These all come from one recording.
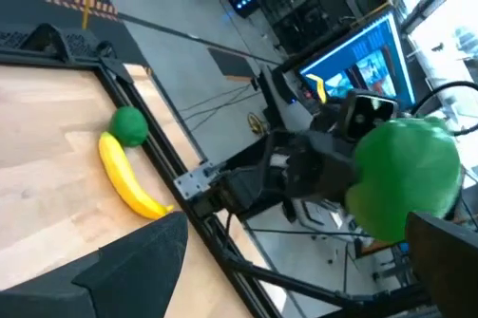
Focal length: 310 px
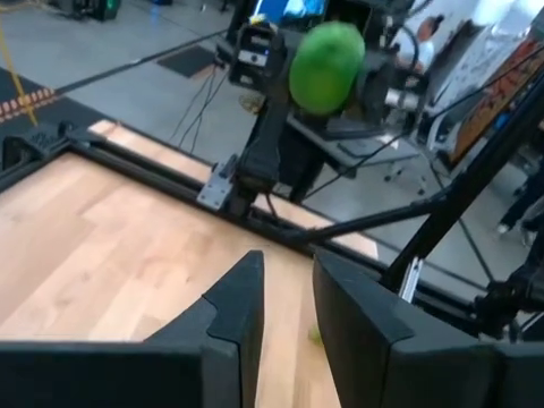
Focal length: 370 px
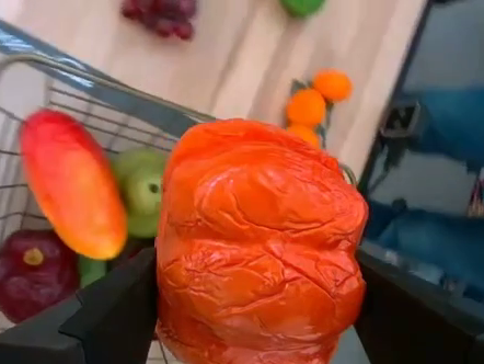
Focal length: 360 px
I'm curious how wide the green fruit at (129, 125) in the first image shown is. About 2.9 in, judging by the image.
